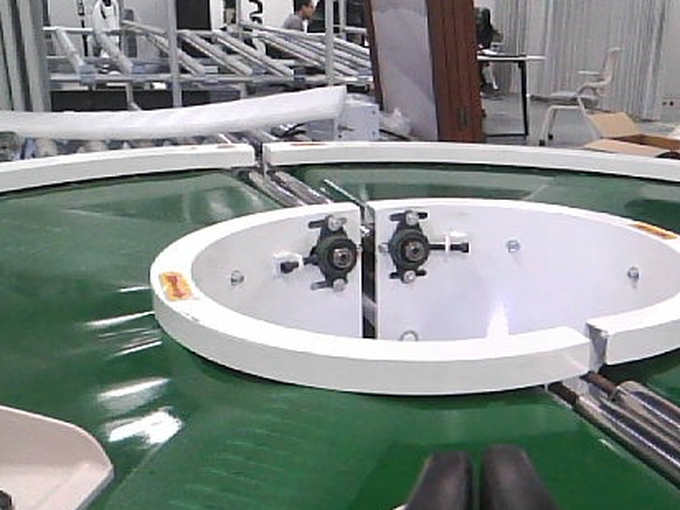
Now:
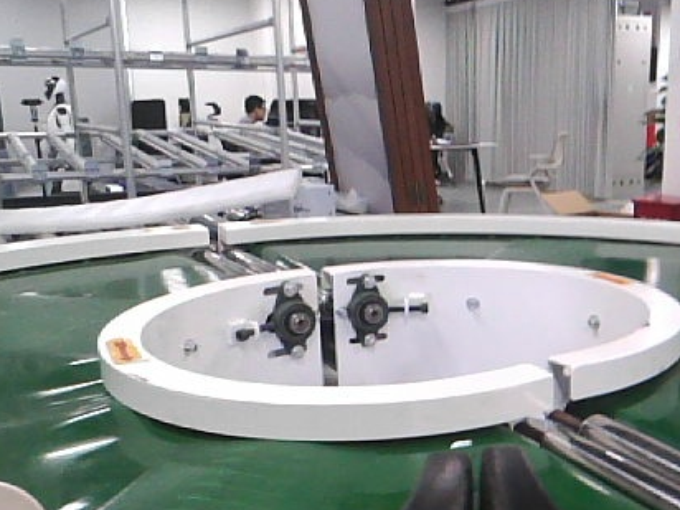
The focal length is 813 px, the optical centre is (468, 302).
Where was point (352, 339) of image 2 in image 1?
[392, 273]
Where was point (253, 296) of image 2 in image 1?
[298, 229]
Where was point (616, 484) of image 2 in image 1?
[643, 456]
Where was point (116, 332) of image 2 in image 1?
[167, 265]
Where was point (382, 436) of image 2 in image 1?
[419, 391]
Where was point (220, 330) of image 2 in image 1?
[265, 262]
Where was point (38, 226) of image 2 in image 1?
[87, 133]
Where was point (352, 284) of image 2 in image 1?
[395, 220]
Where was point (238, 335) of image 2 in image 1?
[282, 267]
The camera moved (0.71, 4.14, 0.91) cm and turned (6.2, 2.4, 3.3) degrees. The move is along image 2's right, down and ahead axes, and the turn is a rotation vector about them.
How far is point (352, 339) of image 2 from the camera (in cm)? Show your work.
Same point in image 1: (392, 273)
Lens distortion: small
Corrected for the turn = (392, 273) rotated by (-6.2, -2.4, -3.3) degrees = (358, 367)
Shift in y = 367 - 339 = 28 px
Pixels from centre = 367 - 302 = 65 px
Depth = (focal length * move down - pixels from centre * move ahead) / shift = (813 * 4.14 - 65 * 0.91) / 28 = (3365.82 - 59.15) / 28 = 3306.67 / 28 = 118.1 cm
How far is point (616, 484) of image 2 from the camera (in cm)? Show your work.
Same point in image 1: (643, 456)
Lens distortion: small
Corrected for the turn = (643, 456) rotated by (-6.2, -2.4, -3.3) degrees = (623, 538)
Shift in y = 538 - 484 = 54 px
Pixels from centre = 538 - 302 = 236 px
Depth = (focal length * move down - pixels from centre * move ahead) / shift = (813 * 4.14 - 236 * 0.91) / 54 = (3365.82 - 214.76) / 54 = 3151.06 / 54 = 58.4 cm
